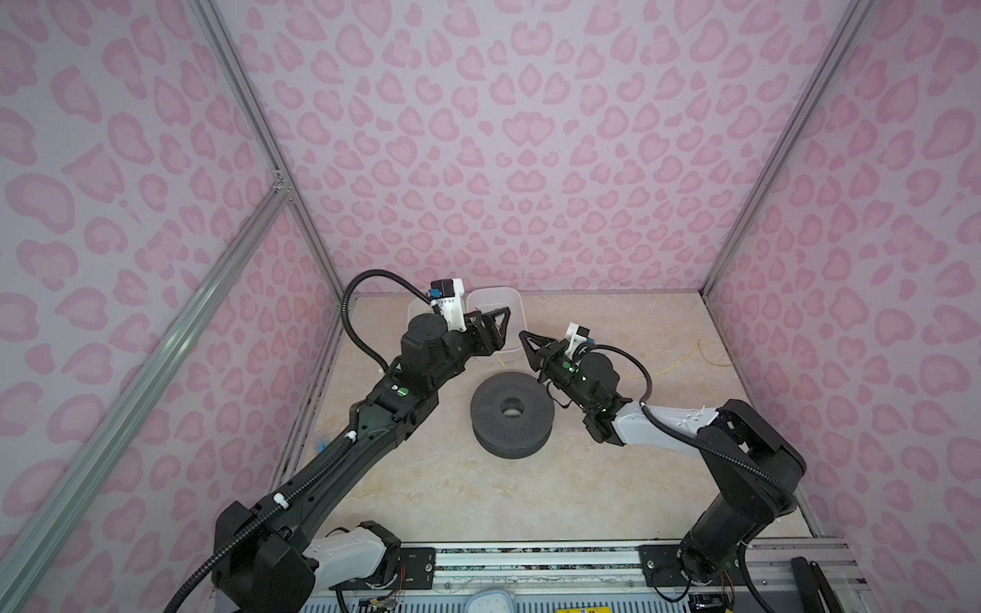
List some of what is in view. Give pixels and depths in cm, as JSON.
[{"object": "dark grey cable spool", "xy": [518, 431], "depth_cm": 86.3}, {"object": "aluminium frame diagonal bar", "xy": [180, 335], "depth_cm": 62.8}]
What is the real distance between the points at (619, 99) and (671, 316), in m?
0.646
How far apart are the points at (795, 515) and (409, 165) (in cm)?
117.4
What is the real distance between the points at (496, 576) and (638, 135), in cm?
100.4
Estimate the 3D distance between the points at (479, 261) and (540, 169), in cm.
33.4
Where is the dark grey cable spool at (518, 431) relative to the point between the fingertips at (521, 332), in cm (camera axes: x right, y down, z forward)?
-0.5, 22.3, 4.5
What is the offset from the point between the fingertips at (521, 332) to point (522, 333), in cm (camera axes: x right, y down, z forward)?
0.2, 0.2, -0.6
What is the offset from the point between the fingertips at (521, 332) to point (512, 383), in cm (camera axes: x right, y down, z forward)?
-1.7, 12.8, 12.6
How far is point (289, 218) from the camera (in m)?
0.992
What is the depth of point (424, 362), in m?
0.545
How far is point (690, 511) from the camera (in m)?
0.821
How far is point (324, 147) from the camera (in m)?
0.910
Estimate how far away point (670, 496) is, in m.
0.843
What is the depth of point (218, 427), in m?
0.759
